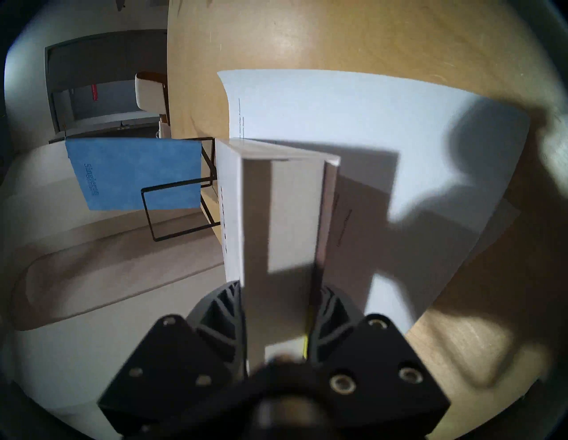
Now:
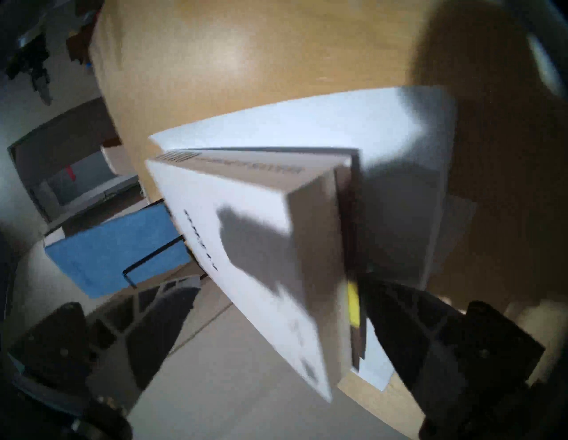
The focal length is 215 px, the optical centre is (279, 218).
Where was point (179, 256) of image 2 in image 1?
[190, 199]
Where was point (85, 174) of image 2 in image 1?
[109, 98]
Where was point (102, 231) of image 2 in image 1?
[129, 145]
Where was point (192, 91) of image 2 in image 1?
[288, 44]
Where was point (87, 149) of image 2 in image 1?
[120, 74]
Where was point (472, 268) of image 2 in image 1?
[494, 271]
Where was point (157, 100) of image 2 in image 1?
[238, 43]
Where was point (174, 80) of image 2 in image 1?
[271, 28]
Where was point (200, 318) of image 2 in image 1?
[171, 273]
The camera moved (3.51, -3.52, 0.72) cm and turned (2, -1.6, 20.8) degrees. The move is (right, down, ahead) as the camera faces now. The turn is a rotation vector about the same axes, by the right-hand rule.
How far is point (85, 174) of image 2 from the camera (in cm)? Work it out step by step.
In image 1: (109, 98)
Lens distortion: too large to triangulate
Depth by eye ≈ 424.7 cm
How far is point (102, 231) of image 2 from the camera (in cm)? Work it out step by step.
In image 1: (129, 145)
Lens distortion: too large to triangulate
Depth by eye ≈ 30.8 cm
